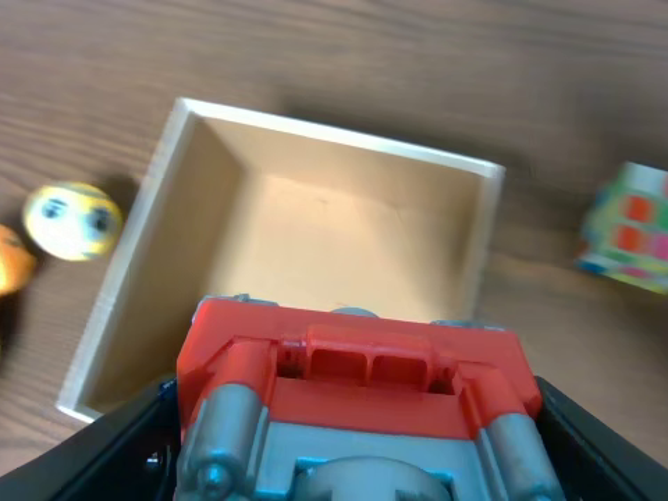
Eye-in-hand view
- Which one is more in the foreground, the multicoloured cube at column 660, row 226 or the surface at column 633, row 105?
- The multicoloured cube at column 660, row 226
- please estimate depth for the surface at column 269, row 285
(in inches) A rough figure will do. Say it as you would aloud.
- Thirteen inches
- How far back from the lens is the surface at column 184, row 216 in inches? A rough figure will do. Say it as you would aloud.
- Twelve inches
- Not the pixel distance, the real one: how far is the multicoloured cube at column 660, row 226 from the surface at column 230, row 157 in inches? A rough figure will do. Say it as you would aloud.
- Eleven inches
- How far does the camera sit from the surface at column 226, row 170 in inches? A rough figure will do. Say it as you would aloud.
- Thirteen inches
